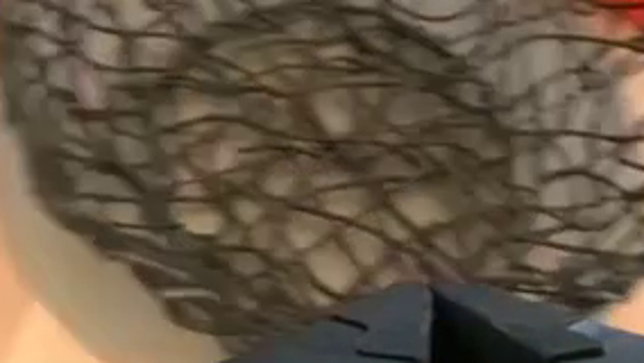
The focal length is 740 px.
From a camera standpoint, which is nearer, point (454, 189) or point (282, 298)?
point (282, 298)

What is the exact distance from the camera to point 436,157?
413 mm

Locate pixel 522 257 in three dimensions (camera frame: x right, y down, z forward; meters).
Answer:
(0.105, 0.040, 0.377)

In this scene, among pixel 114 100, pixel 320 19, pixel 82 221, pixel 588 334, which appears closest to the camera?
pixel 588 334

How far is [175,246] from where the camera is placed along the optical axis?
0.355 meters

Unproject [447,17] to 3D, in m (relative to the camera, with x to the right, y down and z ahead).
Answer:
(0.081, -0.105, 0.467)

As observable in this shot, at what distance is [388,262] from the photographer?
375 millimetres

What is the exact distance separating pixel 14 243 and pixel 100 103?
0.259 ft

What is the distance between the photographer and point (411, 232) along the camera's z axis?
0.386 meters

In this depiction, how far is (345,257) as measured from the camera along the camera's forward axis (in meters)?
0.372

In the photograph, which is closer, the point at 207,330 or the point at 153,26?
the point at 207,330

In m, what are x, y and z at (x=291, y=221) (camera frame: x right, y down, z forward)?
(-0.015, 0.020, 0.376)

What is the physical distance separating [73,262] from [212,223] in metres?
0.067

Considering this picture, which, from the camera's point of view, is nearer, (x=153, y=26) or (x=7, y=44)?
(x=7, y=44)

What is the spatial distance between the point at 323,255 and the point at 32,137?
15.9cm

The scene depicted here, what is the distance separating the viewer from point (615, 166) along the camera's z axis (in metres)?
0.415

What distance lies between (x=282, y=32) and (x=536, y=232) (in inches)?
7.43

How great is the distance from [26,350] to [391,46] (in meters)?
0.267

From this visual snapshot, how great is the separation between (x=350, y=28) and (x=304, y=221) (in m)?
0.141

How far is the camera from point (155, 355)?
0.333m

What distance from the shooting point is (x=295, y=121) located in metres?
0.409

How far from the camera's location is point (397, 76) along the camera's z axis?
441mm

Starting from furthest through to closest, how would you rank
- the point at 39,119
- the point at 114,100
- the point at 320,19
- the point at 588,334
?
the point at 320,19 > the point at 114,100 > the point at 39,119 > the point at 588,334
